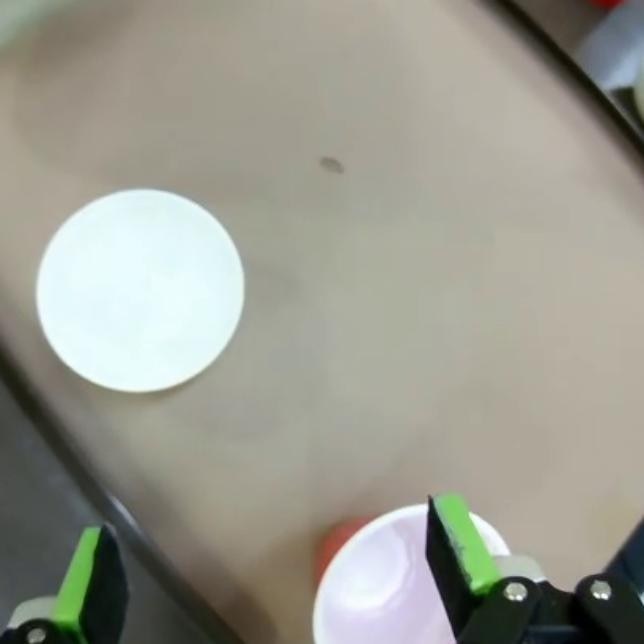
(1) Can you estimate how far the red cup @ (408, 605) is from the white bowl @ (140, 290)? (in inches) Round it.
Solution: 9 in
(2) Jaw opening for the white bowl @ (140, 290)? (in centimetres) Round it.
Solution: 11 cm
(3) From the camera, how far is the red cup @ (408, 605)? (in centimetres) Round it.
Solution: 30 cm
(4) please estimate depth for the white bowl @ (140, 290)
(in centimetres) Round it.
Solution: 30 cm
